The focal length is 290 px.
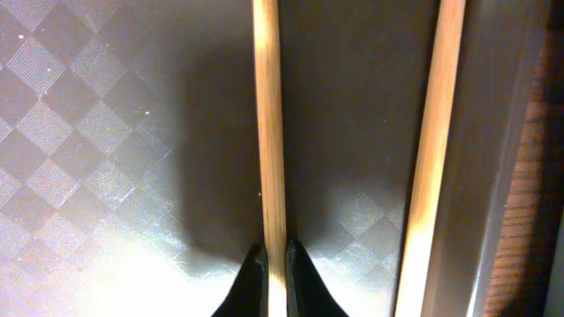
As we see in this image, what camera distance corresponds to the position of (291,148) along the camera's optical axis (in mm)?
90

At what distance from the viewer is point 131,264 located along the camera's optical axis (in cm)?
9.6

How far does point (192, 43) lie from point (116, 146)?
1.52 inches

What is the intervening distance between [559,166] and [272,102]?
0.092 meters

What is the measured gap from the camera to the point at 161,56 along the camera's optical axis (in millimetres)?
83

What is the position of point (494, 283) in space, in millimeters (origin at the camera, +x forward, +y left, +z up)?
(102, -74, -43)

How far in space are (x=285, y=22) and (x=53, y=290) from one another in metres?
0.115

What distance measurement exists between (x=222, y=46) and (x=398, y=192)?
0.229 ft

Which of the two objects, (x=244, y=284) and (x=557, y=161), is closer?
(x=244, y=284)

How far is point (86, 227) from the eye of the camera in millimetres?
93

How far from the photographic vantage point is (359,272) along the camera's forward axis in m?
0.099

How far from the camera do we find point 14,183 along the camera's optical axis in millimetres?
89

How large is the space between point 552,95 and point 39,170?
15.6cm

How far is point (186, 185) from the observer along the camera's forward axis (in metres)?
0.091

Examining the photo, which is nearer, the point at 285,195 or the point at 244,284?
the point at 244,284

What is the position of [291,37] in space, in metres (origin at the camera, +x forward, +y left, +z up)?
(0.083, -0.003, 0.034)

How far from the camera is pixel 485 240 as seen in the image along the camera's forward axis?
0.089 meters

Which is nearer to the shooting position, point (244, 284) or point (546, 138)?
point (244, 284)

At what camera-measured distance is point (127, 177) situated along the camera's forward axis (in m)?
0.090

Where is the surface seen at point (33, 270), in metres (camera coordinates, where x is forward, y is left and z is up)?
(0.096, 0.083, -0.037)
